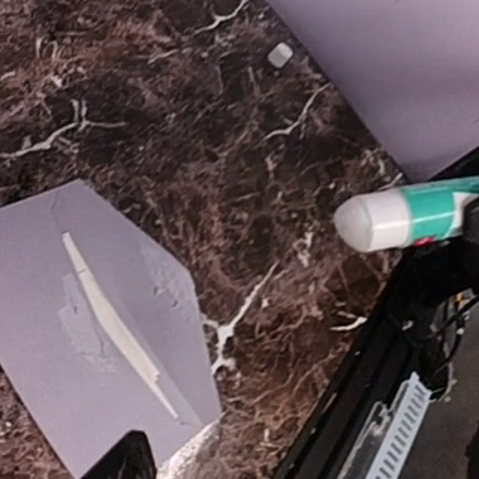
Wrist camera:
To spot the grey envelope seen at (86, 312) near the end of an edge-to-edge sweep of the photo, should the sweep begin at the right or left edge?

Right

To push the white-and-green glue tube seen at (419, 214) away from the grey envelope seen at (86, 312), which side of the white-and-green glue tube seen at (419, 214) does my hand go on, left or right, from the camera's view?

Left

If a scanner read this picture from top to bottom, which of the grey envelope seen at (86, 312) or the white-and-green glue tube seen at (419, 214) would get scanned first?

The white-and-green glue tube

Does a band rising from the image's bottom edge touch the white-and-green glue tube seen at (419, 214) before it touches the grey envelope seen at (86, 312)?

No

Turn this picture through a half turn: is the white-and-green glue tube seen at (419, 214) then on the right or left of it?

Left

